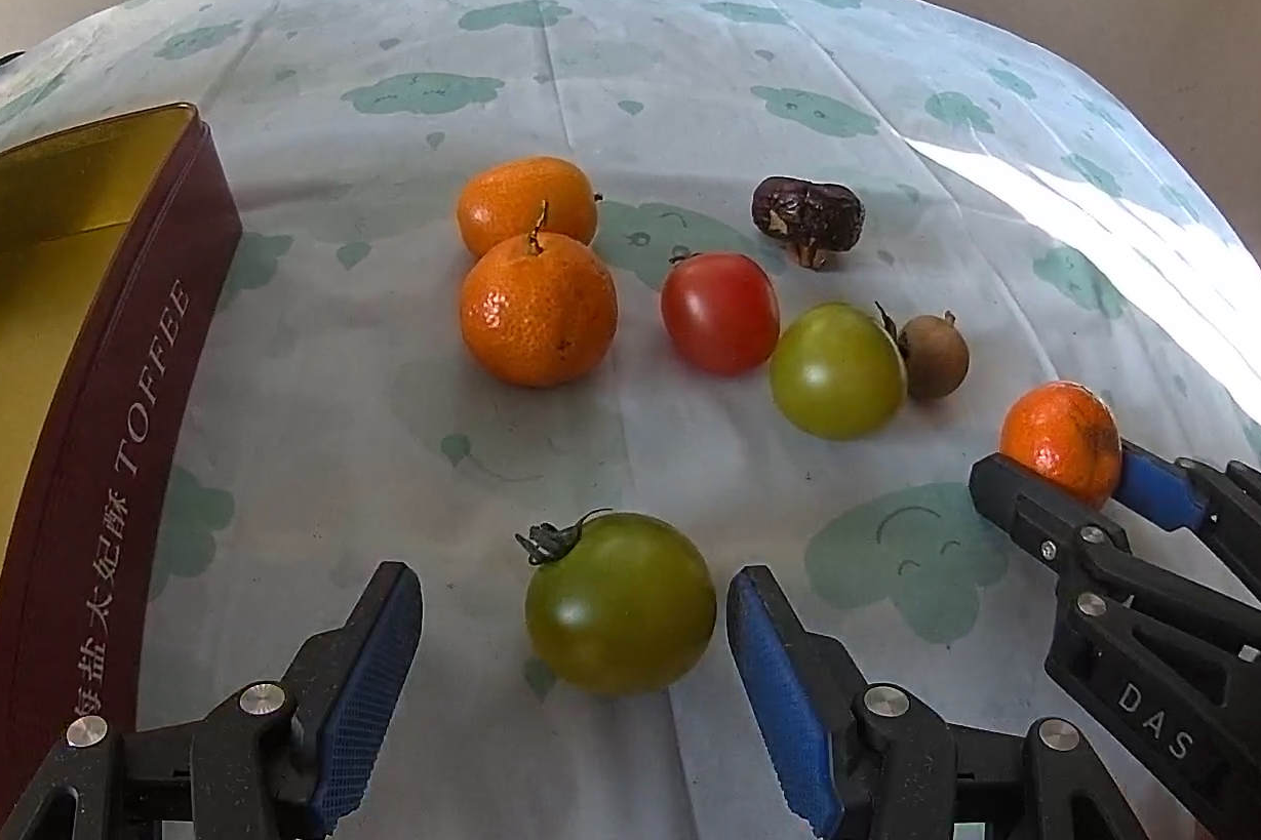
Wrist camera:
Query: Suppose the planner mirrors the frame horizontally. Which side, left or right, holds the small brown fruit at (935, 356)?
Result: left
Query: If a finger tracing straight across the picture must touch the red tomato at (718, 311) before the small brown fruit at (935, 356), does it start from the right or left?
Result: left
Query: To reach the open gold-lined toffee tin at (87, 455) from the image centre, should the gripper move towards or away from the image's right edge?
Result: away from
